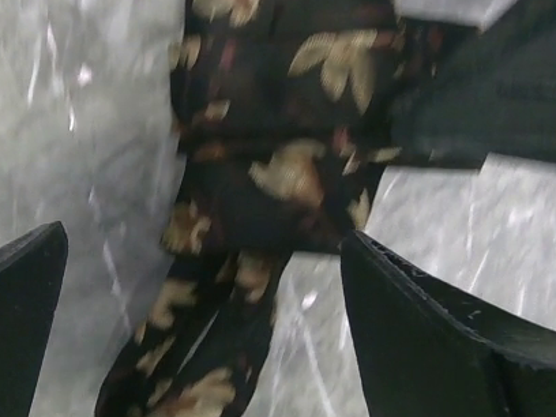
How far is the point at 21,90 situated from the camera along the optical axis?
0.18 metres

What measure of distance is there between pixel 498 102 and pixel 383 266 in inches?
3.01

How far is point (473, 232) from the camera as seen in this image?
309mm

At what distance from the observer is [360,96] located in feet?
0.64

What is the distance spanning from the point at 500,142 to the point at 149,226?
0.430ft

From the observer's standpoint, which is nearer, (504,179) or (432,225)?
(432,225)

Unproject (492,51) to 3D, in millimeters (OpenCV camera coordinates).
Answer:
(61, -45, 156)

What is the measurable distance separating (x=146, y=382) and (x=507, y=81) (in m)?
0.16

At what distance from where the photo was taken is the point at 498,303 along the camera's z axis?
0.33 m

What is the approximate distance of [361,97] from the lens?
195mm

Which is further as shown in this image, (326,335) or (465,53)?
(326,335)

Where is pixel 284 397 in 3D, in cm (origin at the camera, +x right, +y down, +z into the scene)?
(0.2, 8.8, 25.6)

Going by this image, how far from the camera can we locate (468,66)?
0.524 feet

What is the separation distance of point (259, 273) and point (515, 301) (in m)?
0.21

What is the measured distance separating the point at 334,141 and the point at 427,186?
110 millimetres

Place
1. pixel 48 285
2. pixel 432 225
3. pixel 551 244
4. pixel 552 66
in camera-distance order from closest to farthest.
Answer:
pixel 48 285 → pixel 552 66 → pixel 432 225 → pixel 551 244

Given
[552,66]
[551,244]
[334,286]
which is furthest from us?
[551,244]

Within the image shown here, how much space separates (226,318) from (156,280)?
0.05m

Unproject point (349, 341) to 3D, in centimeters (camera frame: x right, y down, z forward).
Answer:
(3.5, 6.5, 27.2)

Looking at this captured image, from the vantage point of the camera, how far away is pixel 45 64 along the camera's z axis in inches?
7.35

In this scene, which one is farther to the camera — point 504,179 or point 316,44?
point 504,179

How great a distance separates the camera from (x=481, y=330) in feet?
0.28

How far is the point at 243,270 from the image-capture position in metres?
0.19
